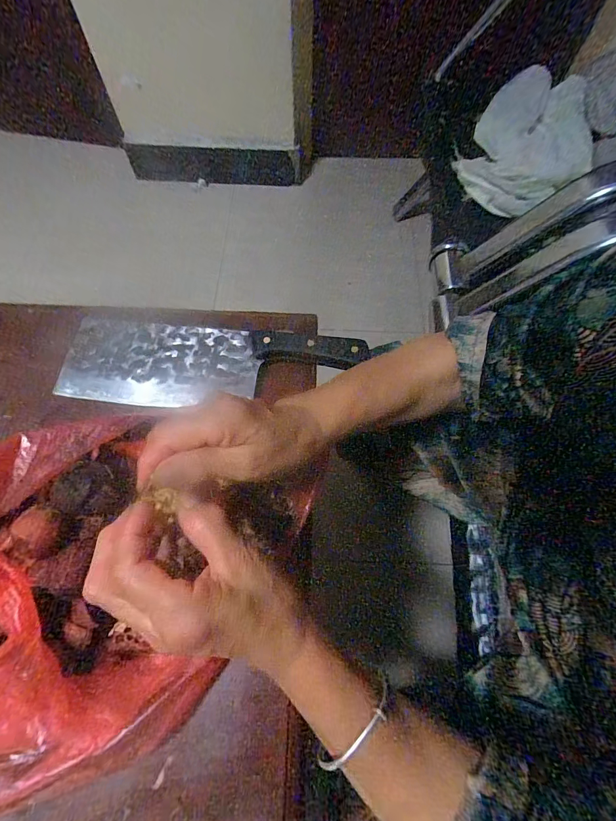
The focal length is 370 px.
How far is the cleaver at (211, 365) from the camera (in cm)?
37.0
